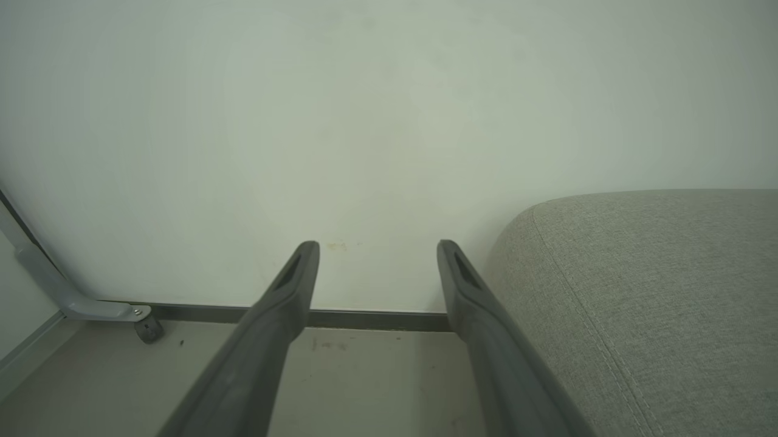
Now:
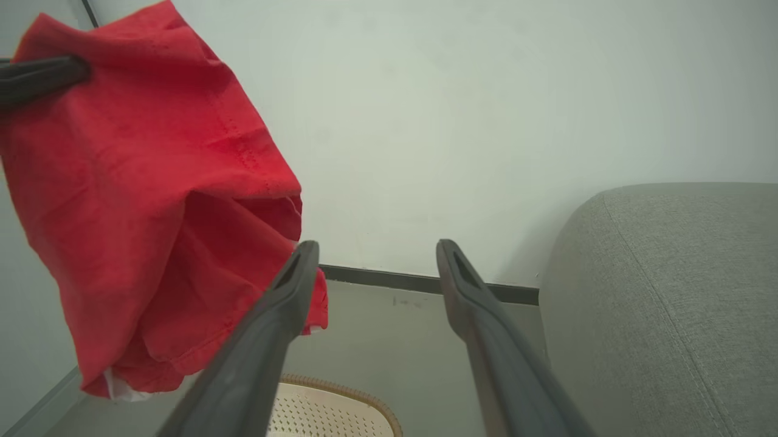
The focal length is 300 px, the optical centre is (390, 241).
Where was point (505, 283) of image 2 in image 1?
[436, 310]
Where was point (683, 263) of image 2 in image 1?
[640, 308]
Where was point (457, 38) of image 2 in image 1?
[347, 24]
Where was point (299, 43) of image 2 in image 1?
[150, 31]
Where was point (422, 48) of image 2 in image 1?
[306, 37]
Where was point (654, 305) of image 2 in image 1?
[611, 375]
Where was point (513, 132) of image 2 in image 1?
[428, 140]
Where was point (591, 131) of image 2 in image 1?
[513, 137]
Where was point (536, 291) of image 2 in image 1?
hidden
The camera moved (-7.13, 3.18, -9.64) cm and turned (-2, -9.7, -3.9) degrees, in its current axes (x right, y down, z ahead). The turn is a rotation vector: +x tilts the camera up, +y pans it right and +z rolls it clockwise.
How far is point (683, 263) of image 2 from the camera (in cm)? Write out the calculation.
Same point in image 1: (640, 308)
Lens distortion: too large to triangulate
Depth by eye ≈ 26.9 cm
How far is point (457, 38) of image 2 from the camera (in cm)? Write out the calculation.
Same point in image 1: (347, 24)
Lens distortion: small
Corrected for the turn = (347, 24) rotated by (2, 9.7, 3.9) degrees = (413, 8)
Shift in x = 413 - 457 = -44 px
Pixels from centre = 413 - 390 = 23 px
Depth = (focal length · move right - pixels from centre · move ahead) / shift = (300 · (-7.13) - 23 · (-9.64)) / (-44) = (-2139 - (-221.72)) / (-44) = -1917.28 / (-44) = 43.6 cm
